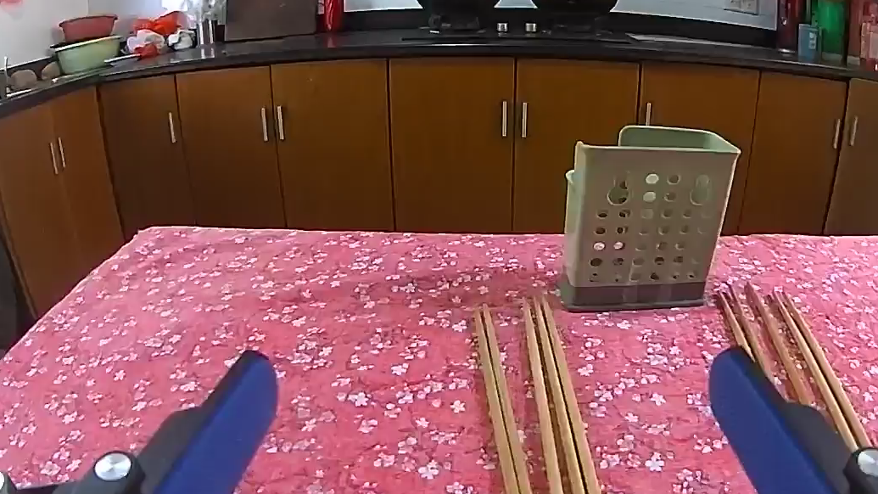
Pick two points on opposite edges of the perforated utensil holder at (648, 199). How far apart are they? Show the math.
Physical size ≈ 15.7 cm
Opposite edges: (643, 307), (655, 126)
Size in pixels = √((655 - 643)² + (307 - 126)²) = 181 px
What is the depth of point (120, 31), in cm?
195.0
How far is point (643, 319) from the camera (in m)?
0.419
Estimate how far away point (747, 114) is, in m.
1.561
